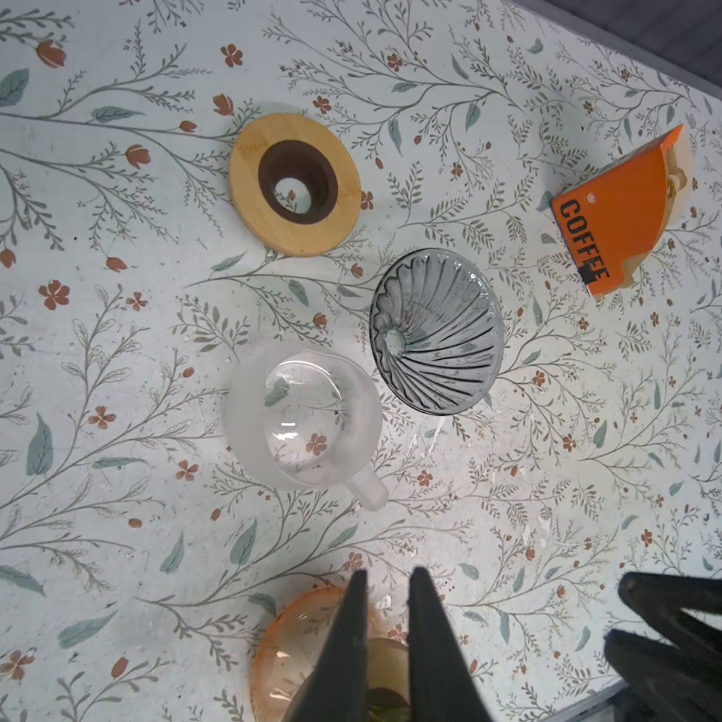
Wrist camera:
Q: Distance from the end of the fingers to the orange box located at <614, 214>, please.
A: 42.6 centimetres
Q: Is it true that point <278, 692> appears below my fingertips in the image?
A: yes
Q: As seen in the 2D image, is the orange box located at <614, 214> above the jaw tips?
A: yes
